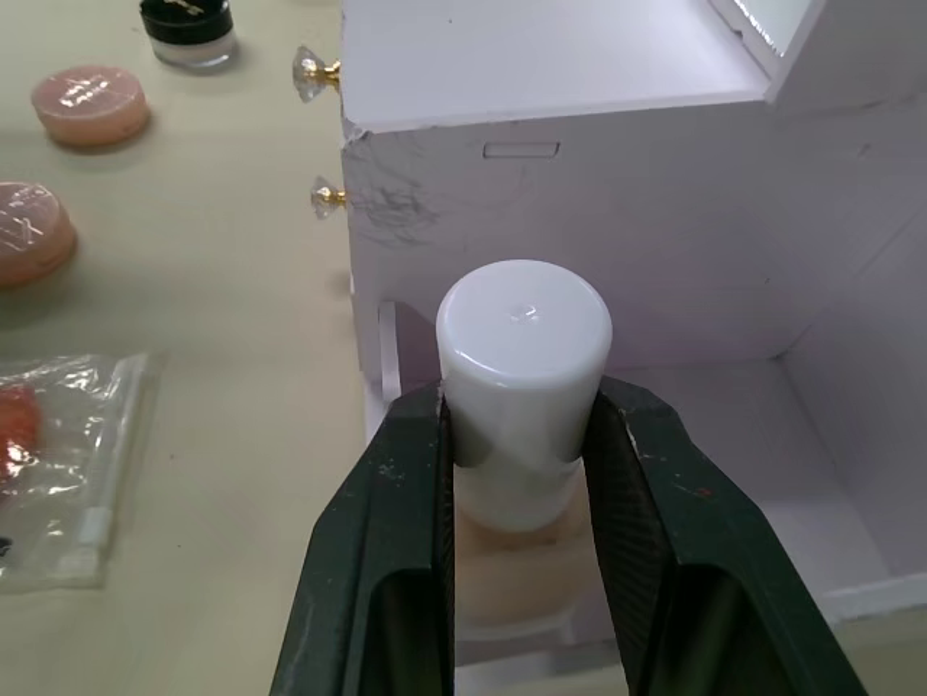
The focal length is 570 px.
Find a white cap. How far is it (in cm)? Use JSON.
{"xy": [522, 355], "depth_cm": 7.7}
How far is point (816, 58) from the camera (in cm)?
13.1
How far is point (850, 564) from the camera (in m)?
0.186
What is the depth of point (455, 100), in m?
0.145
